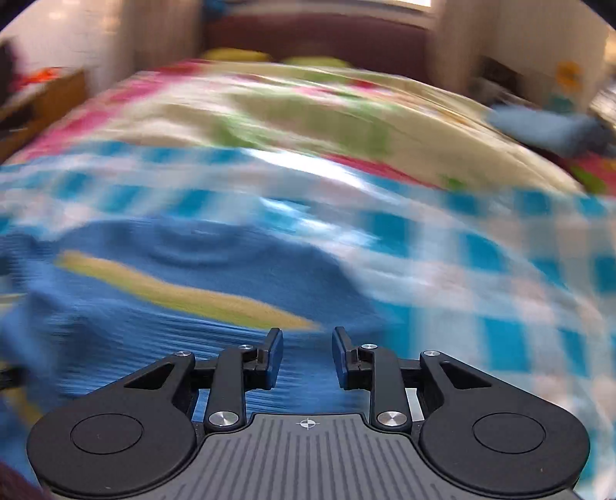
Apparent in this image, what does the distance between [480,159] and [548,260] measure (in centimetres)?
17.3

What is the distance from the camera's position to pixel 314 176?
1.083ft

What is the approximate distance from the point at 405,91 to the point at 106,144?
2.539 feet

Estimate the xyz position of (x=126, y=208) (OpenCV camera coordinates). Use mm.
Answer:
(-227, -71, 302)

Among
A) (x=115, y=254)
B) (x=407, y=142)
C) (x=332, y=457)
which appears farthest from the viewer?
(x=407, y=142)

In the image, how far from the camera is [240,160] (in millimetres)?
359

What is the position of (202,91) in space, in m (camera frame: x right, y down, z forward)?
(-0.270, -0.440, 0.595)

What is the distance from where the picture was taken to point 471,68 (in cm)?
121.6

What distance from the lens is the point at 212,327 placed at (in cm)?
19.6

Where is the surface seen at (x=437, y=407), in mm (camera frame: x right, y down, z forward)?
(34, 37, 63)

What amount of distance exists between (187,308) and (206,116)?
15.69 inches

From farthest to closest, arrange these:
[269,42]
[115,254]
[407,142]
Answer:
[269,42] → [407,142] → [115,254]

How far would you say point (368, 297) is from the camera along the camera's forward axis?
0.748ft

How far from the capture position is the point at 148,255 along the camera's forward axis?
24.3 centimetres

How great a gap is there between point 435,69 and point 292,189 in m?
1.745

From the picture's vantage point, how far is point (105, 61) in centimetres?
125.9

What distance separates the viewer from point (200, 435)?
0.170 ft

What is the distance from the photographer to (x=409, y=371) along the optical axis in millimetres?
84

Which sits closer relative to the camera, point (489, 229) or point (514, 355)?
point (514, 355)

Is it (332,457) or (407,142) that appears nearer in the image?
(332,457)

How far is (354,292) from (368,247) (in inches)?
2.58

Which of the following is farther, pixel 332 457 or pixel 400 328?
pixel 400 328

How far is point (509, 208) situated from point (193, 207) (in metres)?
0.400
